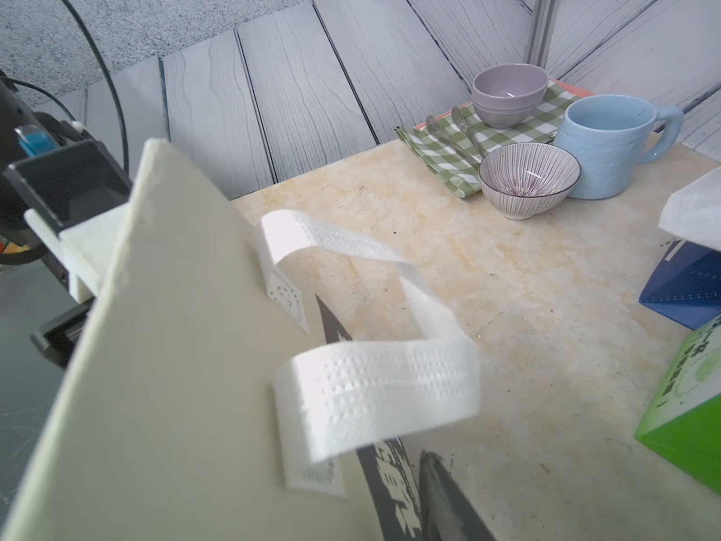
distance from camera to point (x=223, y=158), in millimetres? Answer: approx. 588 millimetres
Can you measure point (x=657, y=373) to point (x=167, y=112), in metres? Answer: approx. 0.727 metres
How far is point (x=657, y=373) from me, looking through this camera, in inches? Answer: approx. 10.9 inches
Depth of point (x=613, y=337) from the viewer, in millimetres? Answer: approx. 300 millimetres
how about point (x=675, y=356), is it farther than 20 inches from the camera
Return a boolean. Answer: false
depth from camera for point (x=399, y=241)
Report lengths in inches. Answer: approx. 16.7 inches
